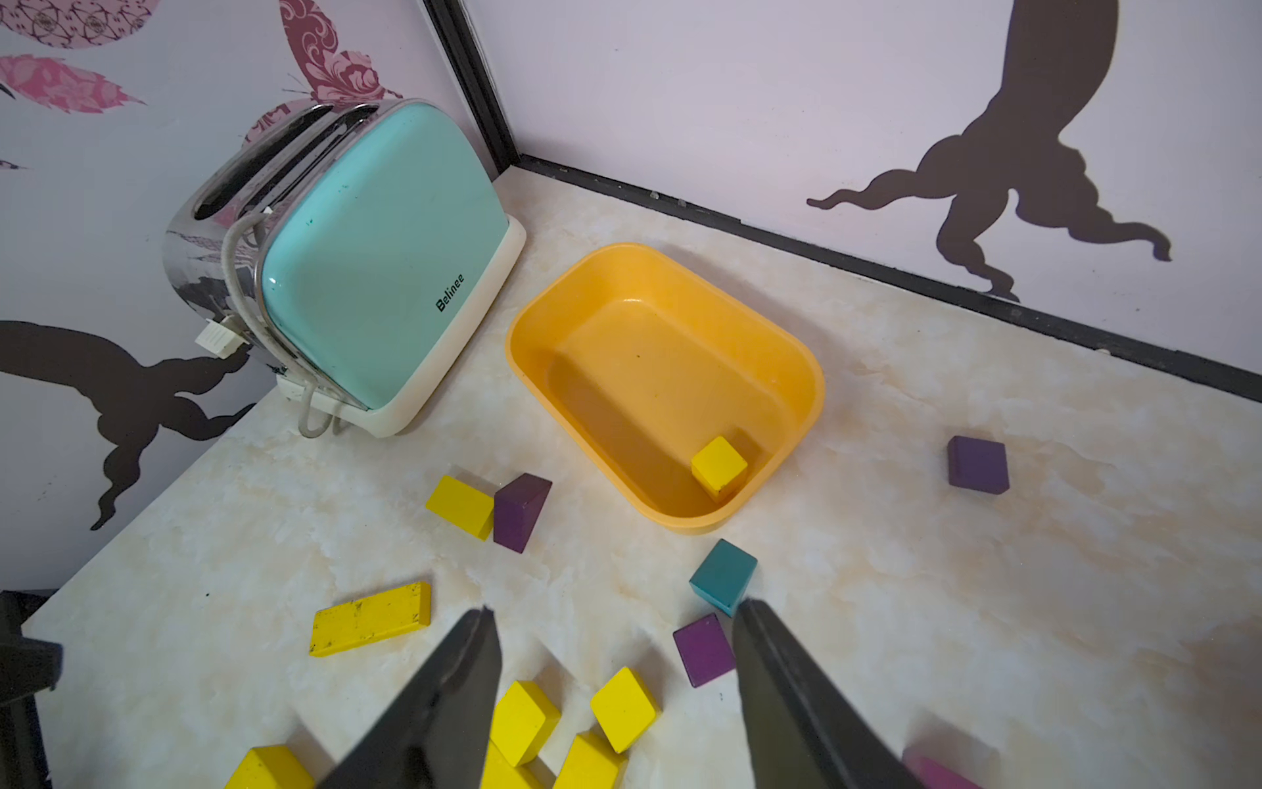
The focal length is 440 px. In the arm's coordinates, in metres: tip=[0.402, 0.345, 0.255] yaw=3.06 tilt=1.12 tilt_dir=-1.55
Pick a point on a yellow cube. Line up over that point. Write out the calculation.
Yellow cube: pixel (624, 705)
Going straight down, the gripper lands at: (693, 704)
Offset right in the picture ≈ -0.039 m
Offset up in the picture ≈ -0.002 m
Picture right, in the arm's axes = (cos(yaw), sin(yaw)) = (cos(3.06), sin(3.06)) = (-0.997, 0.082)
Picture up, in the arm's axes = (-sin(yaw), cos(yaw)) = (-0.082, -0.997)
Move = offset right × picture right + offset up × picture up = -0.039 × (-0.997, 0.082) + (-0.002) × (-0.082, -0.997) = (0.039, -0.001) m
Target = tip + move = (0.402, 0.345) + (0.039, -0.001) = (0.441, 0.344) m
Distance to move = √(0.039² + (-0.001)²) = 0.039 m
Already lined up (within 0.02 m)? 0.039 ≥ 0.02, so no
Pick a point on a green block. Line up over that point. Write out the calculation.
Green block: pixel (720, 579)
Going straight down, the gripper lands at: (693, 704)
Offset right in the picture ≈ 0.025 m
Offset up in the picture ≈ 0.061 m
Picture right, in the arm's axes = (cos(yaw), sin(yaw)) = (cos(3.06), sin(3.06)) = (-0.997, 0.082)
Picture up, in the arm's axes = (-sin(yaw), cos(yaw)) = (-0.082, -0.997)
Move = offset right × picture right + offset up × picture up = 0.025 × (-0.997, 0.082) + 0.061 × (-0.082, -0.997) = (-0.030, -0.059) m
Target = tip + move = (0.402, 0.345) + (-0.030, -0.059) = (0.372, 0.286) m
Distance to move = √((-0.030)² + (-0.059)²) = 0.066 m
Already lined up (within 0.02 m)? 0.066 ≥ 0.02, so no
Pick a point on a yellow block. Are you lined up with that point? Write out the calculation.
Yellow block: pixel (388, 615)
Going straight down, the gripper lands at: (693, 704)
Offset right in the picture ≈ -0.224 m
Offset up in the picture ≈ 0.051 m
Picture right, in the arm's axes = (cos(yaw), sin(yaw)) = (cos(3.06), sin(3.06)) = (-0.997, 0.082)
Picture up, in the arm's axes = (-sin(yaw), cos(yaw)) = (-0.082, -0.997)
Move = offset right × picture right + offset up × picture up = -0.224 × (-0.997, 0.082) + 0.051 × (-0.082, -0.997) = (0.219, -0.069) m
Target = tip + move = (0.402, 0.345) + (0.219, -0.069) = (0.621, 0.276) m
Distance to move = √(0.219² + (-0.069)²) = 0.230 m
Lined up (within 0.02 m)? 0.230 ≥ 0.02, so no
